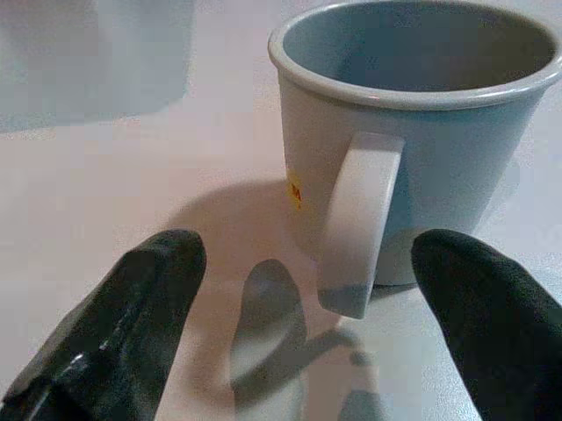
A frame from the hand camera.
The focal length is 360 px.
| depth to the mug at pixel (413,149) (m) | 0.094 |
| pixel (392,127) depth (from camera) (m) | 0.091 |
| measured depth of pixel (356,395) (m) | 0.115 |
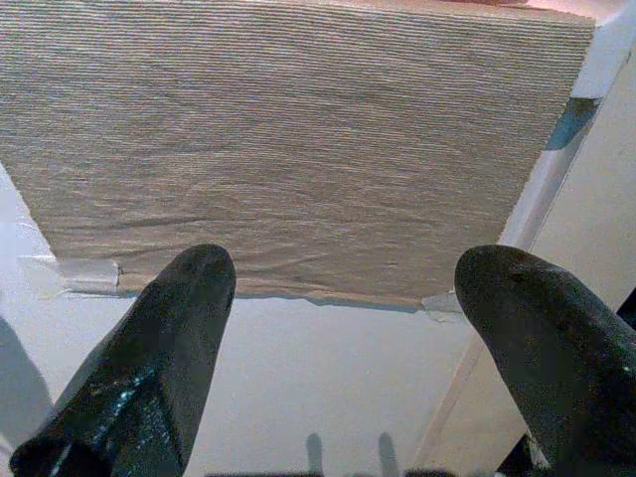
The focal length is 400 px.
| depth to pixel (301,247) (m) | 0.266 |
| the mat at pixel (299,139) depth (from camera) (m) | 0.215 |
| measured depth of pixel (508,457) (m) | 0.453 |
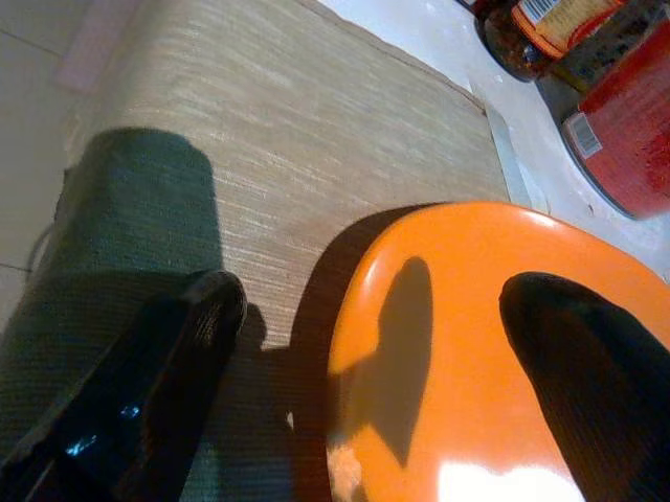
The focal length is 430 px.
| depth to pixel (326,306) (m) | 0.129 |
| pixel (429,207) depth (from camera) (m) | 0.163 |
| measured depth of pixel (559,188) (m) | 0.273 |
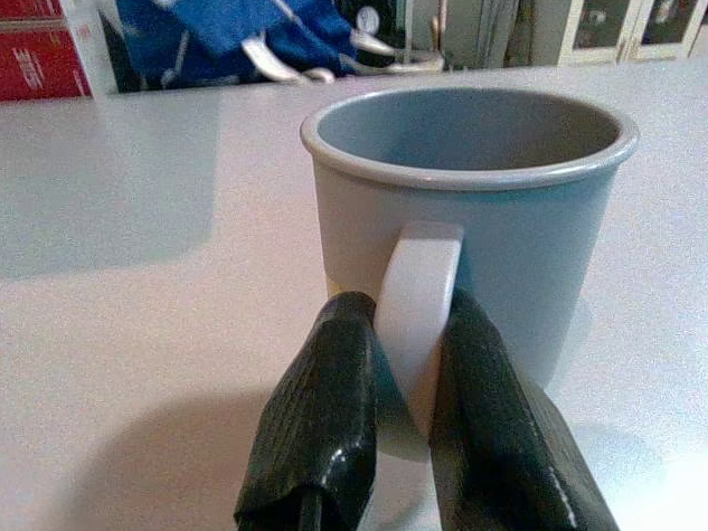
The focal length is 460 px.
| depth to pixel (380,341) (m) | 0.079 |
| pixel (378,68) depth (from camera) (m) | 0.783 |
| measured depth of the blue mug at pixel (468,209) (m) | 0.089 |
